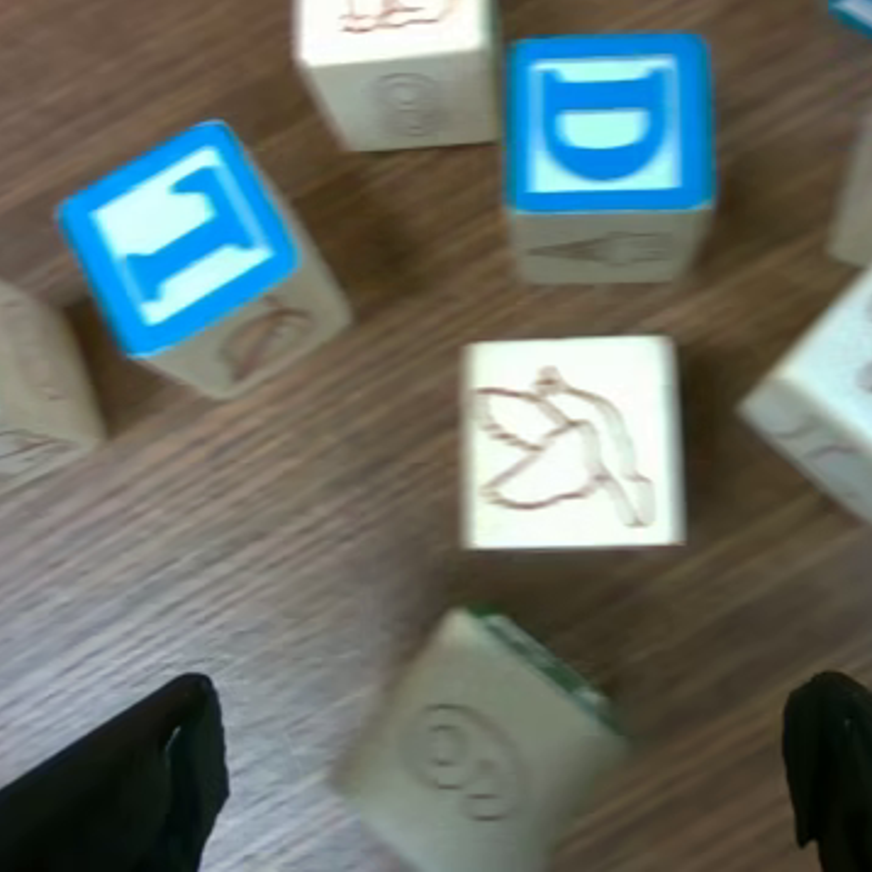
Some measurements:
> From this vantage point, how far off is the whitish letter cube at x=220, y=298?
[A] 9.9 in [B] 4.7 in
[B] 4.7 in
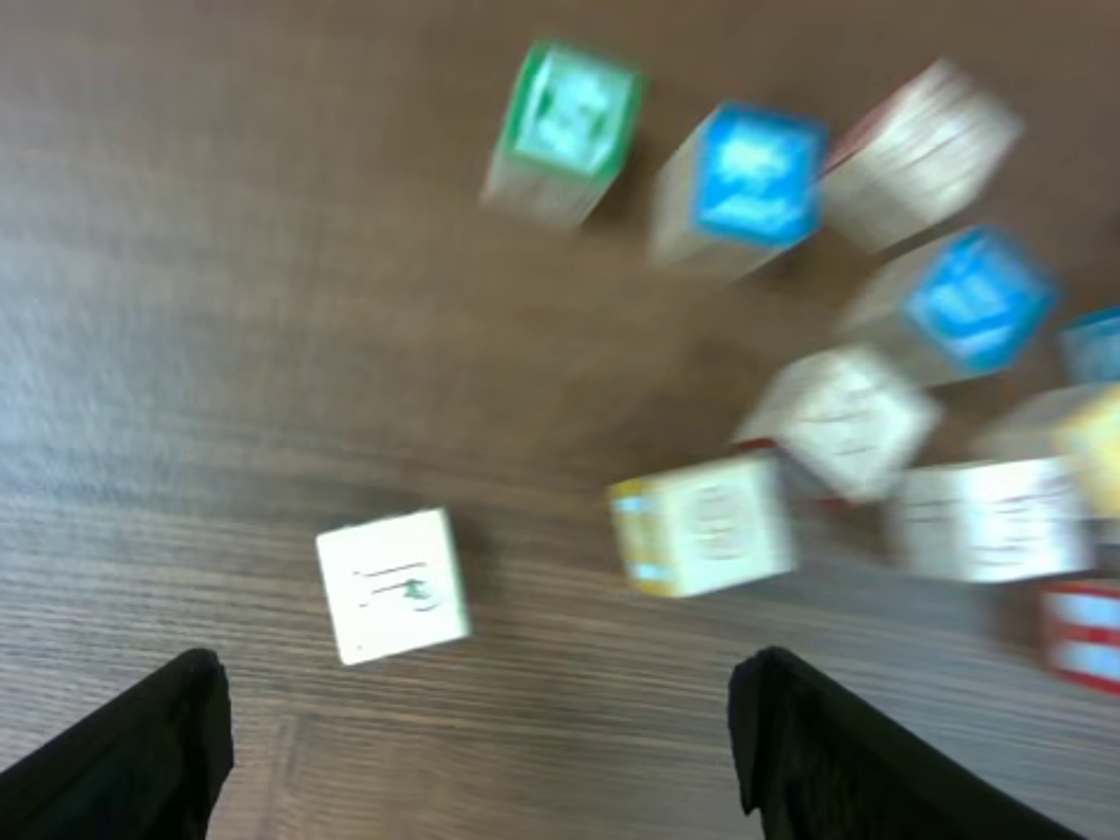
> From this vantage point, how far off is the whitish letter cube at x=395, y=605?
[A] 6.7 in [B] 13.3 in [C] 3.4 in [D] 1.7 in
[A] 6.7 in
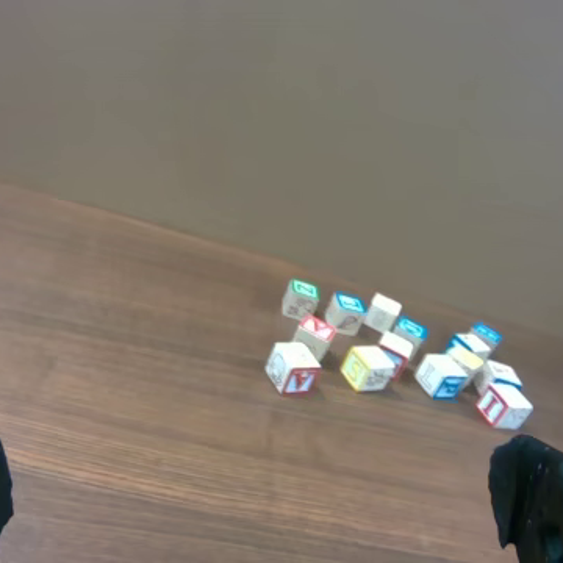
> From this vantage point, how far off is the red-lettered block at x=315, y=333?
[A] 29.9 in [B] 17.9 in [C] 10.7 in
[B] 17.9 in
